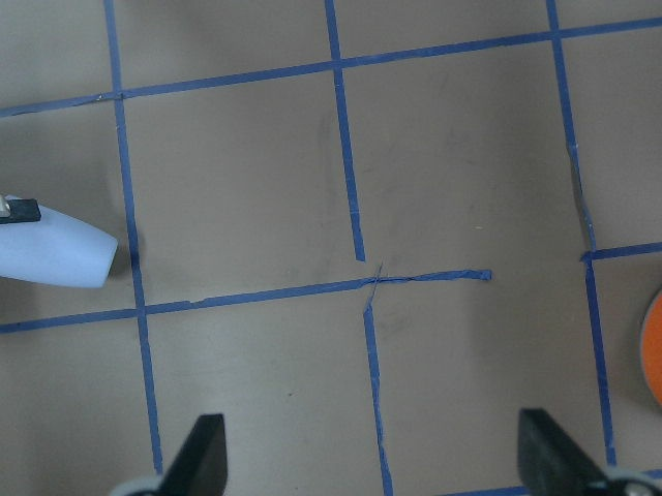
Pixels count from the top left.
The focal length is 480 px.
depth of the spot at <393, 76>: 20.3 inches
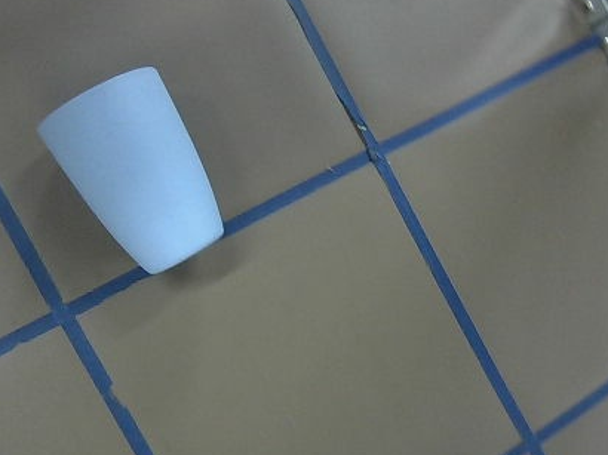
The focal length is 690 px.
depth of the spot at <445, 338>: 19.4 inches
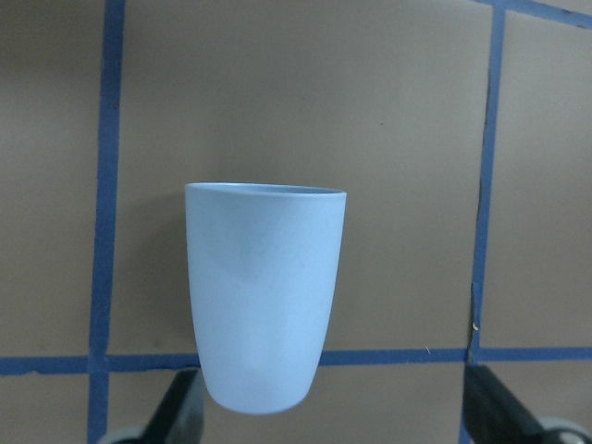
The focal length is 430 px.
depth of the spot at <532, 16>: 11.7 inches
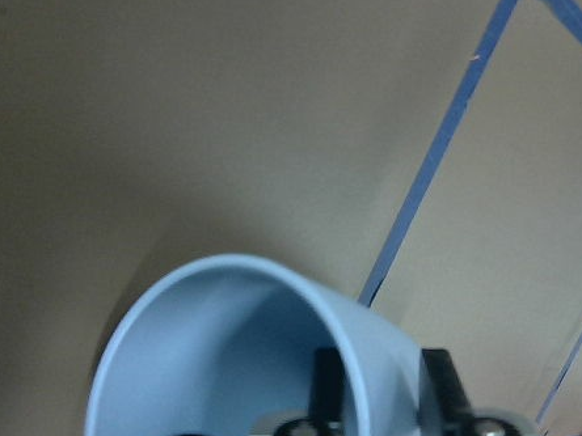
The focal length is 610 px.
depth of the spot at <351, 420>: 5.9 inches
